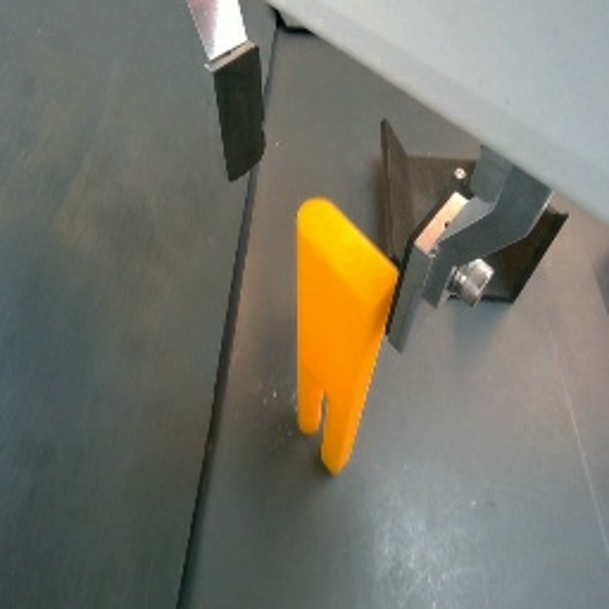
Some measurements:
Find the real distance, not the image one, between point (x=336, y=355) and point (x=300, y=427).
I'd say 11.0 centimetres.
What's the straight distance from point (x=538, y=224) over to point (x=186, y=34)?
Around 31.1 centimetres, point to point.
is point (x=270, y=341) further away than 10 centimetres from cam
Yes.
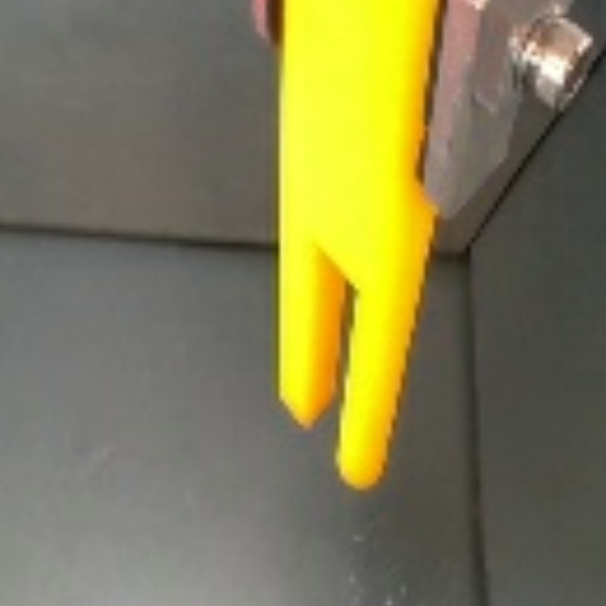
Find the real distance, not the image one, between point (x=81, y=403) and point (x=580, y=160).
I'd say 25.1 centimetres.
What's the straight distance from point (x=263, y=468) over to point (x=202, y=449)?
Around 2.9 centimetres, point to point.
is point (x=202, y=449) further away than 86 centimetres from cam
No.
